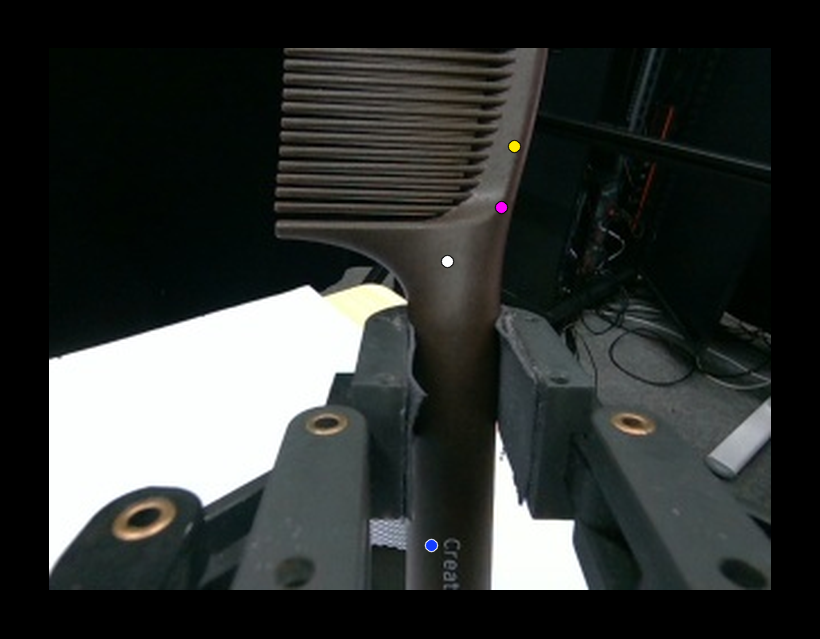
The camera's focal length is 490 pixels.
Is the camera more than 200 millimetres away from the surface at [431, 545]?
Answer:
no
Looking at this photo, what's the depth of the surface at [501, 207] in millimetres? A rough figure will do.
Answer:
83 millimetres
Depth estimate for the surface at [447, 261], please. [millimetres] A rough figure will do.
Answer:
84 millimetres
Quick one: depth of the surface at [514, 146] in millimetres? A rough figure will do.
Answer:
83 millimetres
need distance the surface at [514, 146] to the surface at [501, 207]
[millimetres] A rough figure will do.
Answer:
11 millimetres
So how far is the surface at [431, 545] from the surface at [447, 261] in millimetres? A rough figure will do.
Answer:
54 millimetres
